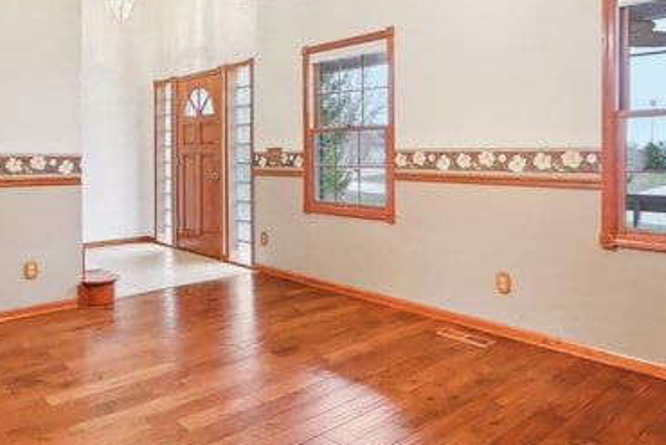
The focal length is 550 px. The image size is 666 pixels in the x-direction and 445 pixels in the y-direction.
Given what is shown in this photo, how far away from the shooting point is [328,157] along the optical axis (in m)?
4.52

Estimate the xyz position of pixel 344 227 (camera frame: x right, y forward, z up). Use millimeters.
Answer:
(76, 4390, -28)

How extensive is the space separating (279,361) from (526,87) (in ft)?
6.84

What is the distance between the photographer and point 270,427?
226 cm

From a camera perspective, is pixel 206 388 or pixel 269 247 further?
pixel 269 247

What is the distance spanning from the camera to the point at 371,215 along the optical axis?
13.7 feet

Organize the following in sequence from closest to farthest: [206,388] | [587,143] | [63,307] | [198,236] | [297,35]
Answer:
[206,388] → [587,143] → [63,307] → [297,35] → [198,236]

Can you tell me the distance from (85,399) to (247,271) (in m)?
2.77

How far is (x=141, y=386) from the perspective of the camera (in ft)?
8.45

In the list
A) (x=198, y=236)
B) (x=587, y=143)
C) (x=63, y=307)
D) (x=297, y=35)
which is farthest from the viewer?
(x=198, y=236)

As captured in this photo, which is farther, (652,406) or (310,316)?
(310,316)

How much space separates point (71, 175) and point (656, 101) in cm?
360

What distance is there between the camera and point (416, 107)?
12.5 ft

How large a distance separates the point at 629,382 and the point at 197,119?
470 cm

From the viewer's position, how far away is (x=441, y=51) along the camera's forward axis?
3.61 metres

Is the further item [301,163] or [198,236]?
[198,236]

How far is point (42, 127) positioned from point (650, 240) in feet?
12.2

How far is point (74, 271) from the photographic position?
3831 millimetres

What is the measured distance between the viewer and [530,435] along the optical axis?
2.32 m

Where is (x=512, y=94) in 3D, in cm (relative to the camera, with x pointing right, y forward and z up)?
(105, 331, 77)

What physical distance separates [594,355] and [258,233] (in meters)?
2.94

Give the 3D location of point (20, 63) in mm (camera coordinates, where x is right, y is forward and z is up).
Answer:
(-2106, 3401, 1063)

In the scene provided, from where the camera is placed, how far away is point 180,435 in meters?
2.16
